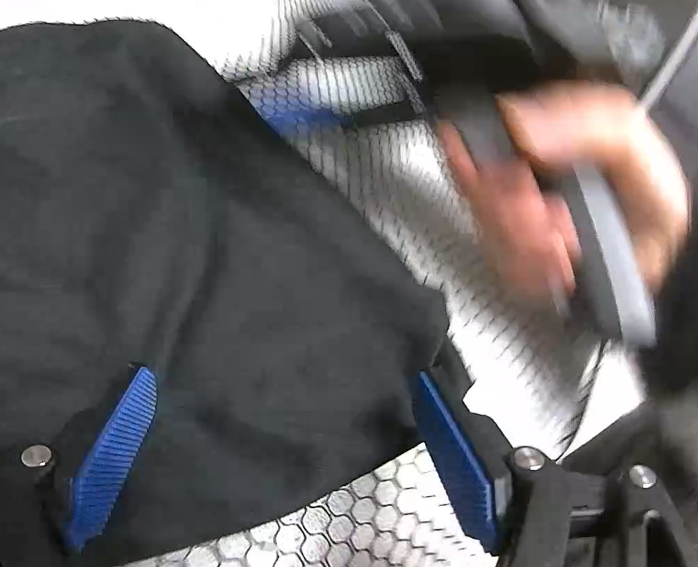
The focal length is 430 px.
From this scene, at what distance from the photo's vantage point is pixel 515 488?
75 millimetres

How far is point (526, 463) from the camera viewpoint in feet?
0.26

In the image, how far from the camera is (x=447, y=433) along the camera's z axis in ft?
0.32

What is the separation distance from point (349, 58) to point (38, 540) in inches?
8.71

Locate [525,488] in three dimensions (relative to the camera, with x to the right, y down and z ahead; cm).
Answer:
(3.7, 4.1, 7.3)

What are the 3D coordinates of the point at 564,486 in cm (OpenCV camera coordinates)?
(4.5, 4.0, 7.1)

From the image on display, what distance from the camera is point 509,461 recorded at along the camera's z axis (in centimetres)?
8.1

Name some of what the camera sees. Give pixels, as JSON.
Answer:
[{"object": "black pants", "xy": [53, 239]}]

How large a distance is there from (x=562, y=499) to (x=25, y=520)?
97mm

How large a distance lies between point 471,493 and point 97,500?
0.256 ft

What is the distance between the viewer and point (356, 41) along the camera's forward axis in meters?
0.19

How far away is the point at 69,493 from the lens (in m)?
0.06

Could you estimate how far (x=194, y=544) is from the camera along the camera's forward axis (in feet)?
0.41

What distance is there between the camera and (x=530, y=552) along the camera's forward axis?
0.183 ft
